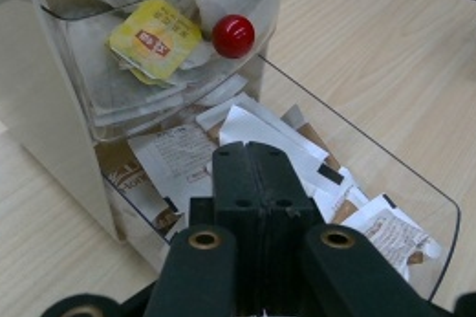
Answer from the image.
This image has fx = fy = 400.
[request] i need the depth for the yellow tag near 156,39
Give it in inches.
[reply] 6.3 inches
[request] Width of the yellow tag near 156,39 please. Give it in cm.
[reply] 2.7 centimetres
